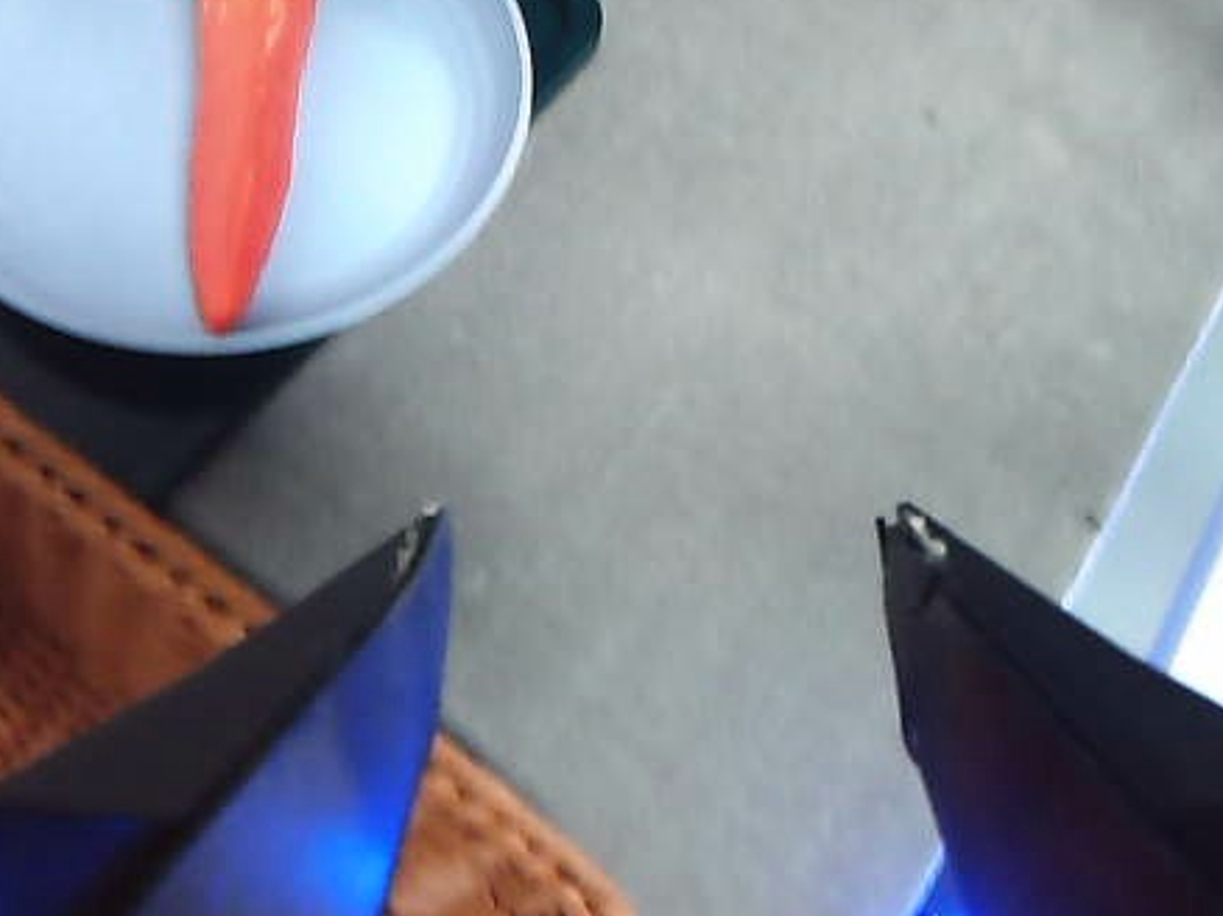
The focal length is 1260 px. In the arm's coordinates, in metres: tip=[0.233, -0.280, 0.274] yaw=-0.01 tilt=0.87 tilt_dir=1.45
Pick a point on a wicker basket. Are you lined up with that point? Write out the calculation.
Wicker basket: pixel (15, 654)
Where the gripper would land if lowered straight down: (557, 834)
Gap right in the picture: about -0.150 m
Gap up in the picture: about 0.042 m
Picture right, in the arm's axes = (cos(yaw), sin(yaw)) = (cos(-0.01), sin(-0.01)) = (1.000, -0.010)
Picture up, in the arm's axes = (-sin(yaw), cos(yaw)) = (0.010, 1.000)
Move = gap right * picture right + gap up * picture up = -0.150 * (1.000, -0.010) + 0.042 * (0.010, 1.000) = (-0.150, 0.044) m
Goal = tip + move = (0.233, -0.280) + (-0.150, 0.044) = (0.083, -0.236) m
Distance to move = sqrt((-0.150)^2 + 0.044^2) = 0.156 m
Lined up (within 0.02 m)? 0.156 >= 0.02, so no
